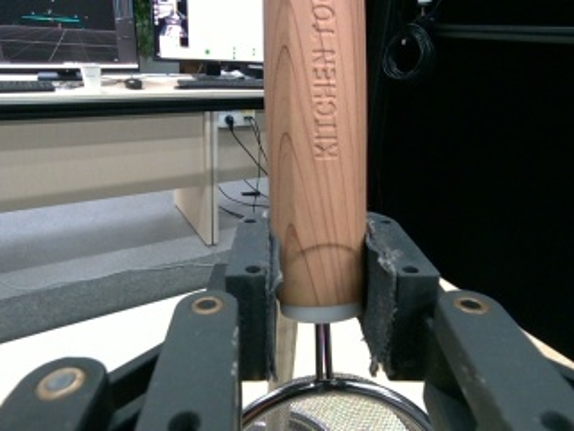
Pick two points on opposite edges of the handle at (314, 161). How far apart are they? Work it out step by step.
True span ≈ 2.6 cm
Opposite edges: (268, 161), (366, 161)
Span in the image = 366 - 268 = 98 px
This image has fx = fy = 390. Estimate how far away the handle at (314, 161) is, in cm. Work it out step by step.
Depth = focal length × true span / span in the image = 390 × 2.6 / 98 = 10.3 cm
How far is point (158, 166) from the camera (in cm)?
164.4
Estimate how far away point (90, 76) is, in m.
1.46
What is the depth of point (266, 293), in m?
0.08
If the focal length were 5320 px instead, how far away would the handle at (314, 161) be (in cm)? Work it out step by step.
Depth = focal length × true span / span in the image = 5320 × 2.6 / 98 = 141.1 cm
